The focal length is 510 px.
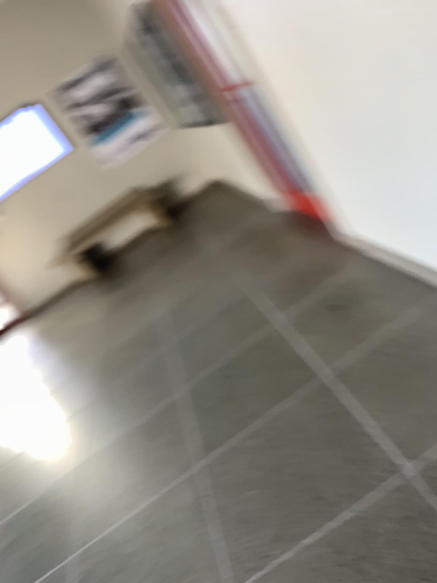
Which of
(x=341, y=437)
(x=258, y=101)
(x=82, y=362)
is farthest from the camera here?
(x=82, y=362)

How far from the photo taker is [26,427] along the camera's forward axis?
12.5ft

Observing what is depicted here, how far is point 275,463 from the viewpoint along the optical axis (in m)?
1.98

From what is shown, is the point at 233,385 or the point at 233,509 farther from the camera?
the point at 233,385

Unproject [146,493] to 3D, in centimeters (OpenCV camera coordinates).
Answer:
(-33, 92, 231)

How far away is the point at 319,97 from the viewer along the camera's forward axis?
6.79 ft

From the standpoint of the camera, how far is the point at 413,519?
57.7 inches

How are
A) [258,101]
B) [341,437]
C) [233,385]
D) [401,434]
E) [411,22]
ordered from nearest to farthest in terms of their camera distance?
[411,22] < [401,434] < [341,437] < [233,385] < [258,101]

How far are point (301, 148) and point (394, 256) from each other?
76 centimetres

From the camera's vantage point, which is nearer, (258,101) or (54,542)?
(54,542)

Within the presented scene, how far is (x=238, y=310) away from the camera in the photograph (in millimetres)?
3272

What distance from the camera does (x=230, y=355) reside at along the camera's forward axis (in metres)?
2.86

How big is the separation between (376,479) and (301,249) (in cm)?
205

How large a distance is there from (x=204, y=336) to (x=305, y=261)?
0.81 m

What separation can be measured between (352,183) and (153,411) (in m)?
1.64

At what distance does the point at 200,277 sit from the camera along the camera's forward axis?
423cm

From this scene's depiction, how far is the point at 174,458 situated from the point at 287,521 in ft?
2.65

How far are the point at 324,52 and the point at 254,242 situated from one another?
2.40 meters

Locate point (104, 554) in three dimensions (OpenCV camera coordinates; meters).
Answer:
(-0.48, 1.11, 2.15)

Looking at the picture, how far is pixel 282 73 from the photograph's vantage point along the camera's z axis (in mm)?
2251

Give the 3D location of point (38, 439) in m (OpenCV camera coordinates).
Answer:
(-1.25, 1.03, 3.52)

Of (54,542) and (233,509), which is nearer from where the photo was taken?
(233,509)

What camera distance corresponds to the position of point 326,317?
2.58m
